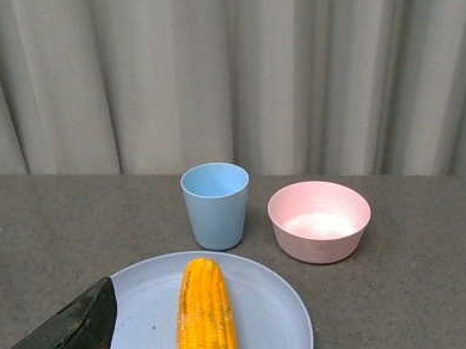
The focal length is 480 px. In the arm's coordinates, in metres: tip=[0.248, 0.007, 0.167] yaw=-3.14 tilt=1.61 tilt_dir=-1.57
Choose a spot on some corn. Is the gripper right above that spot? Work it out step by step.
Corn: pixel (208, 332)
Spot straight below the gripper: below the picture
Offset right in the picture ~ -0.060 m
Offset up in the picture ~ 0.208 m
Picture right, in the arm's axes = (cos(yaw), sin(yaw)) = (cos(-3.14), sin(-3.14)) = (-1.000, -0.002)
Picture up, in the arm's axes = (-sin(yaw), cos(yaw)) = (0.002, -1.000)
Move = offset right * picture right + offset up * picture up = -0.060 * (-1.000, -0.002) + 0.208 * (0.002, -1.000) = (0.060, -0.208) m
New position = tip + move = (0.248, 0.007) + (0.060, -0.208) = (0.308, -0.201) m
Distance to move = sqrt(0.060**2 + (-0.208)**2) = 0.216 m
Lined up (within 0.02 m)? 0.216 >= 0.02, so no
